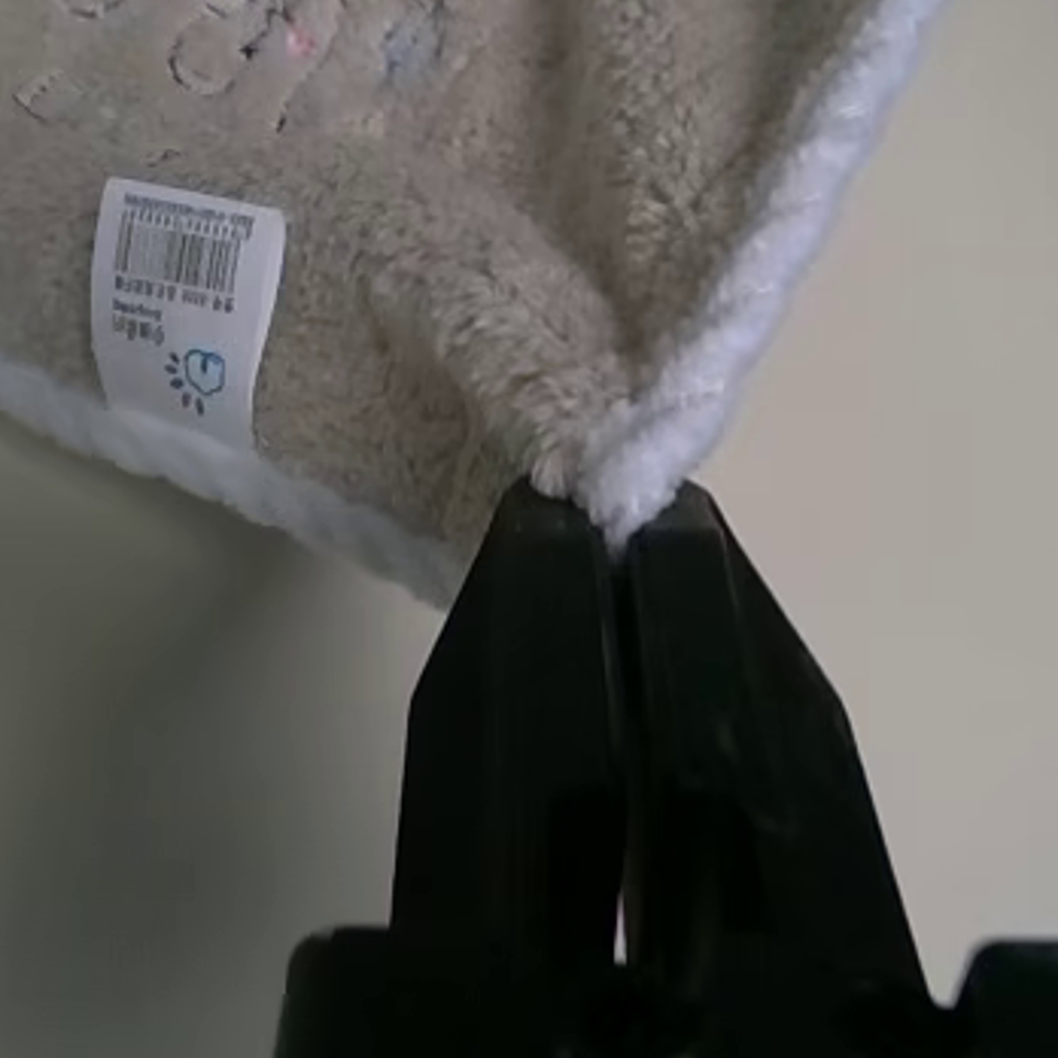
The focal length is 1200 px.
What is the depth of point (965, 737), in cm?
22.5
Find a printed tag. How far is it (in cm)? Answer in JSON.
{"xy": [183, 320], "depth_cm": 15.6}
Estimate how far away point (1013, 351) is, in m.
0.24
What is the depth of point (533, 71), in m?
0.17
